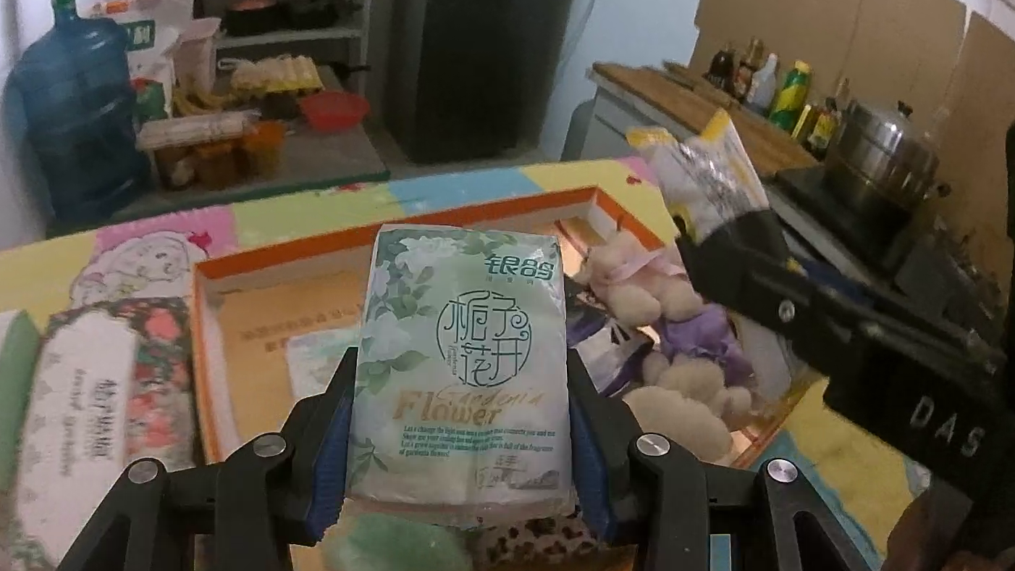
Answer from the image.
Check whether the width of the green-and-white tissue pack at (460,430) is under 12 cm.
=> Yes
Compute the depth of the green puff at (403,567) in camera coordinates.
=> 12 cm
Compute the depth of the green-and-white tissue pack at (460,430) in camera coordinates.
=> 9 cm
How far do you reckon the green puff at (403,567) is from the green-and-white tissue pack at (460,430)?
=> 7 cm
